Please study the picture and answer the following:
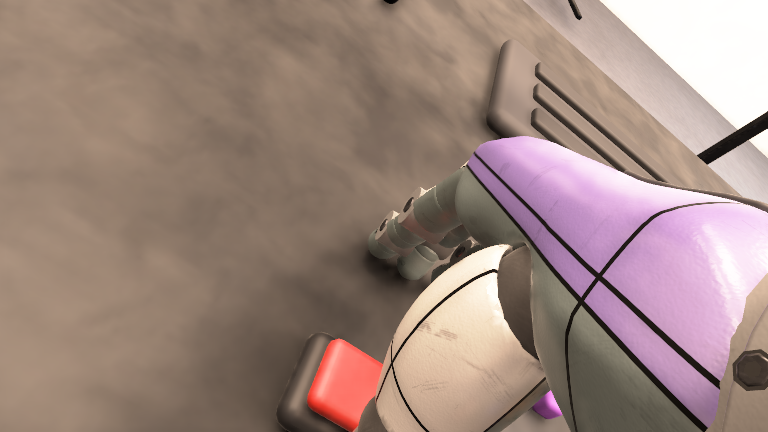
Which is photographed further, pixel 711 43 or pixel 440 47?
pixel 711 43

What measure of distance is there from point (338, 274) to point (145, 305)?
7.6cm

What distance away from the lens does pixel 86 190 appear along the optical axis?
0.547 feet

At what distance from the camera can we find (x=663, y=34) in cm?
468.7

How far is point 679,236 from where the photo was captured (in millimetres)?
64

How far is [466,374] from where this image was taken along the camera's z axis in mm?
89

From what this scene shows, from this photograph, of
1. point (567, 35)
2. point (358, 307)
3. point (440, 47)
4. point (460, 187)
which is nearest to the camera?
point (460, 187)

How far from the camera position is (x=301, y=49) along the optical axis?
0.913 feet

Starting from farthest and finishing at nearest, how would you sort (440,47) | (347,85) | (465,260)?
(440,47), (347,85), (465,260)

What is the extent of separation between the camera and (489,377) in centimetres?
8.7

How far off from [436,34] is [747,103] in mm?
5817

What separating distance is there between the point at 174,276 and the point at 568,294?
0.138m

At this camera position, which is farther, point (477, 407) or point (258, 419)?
point (258, 419)

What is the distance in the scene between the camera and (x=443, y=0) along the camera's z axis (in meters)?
0.436

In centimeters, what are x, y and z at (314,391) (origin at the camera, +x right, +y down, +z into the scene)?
(-2.2, 5.5, 15.4)

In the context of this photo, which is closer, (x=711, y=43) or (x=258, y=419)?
(x=258, y=419)

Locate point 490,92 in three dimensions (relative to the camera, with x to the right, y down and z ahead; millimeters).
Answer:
(84, -97, 389)

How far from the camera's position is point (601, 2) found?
4.631 metres

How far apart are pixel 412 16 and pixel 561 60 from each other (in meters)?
0.228

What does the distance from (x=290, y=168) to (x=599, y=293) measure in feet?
0.578

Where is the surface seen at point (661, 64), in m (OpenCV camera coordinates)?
(2.615, -1.428, 4.666)

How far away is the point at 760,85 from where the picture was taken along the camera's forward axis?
15.608 feet

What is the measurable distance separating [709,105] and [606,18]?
5.008 feet
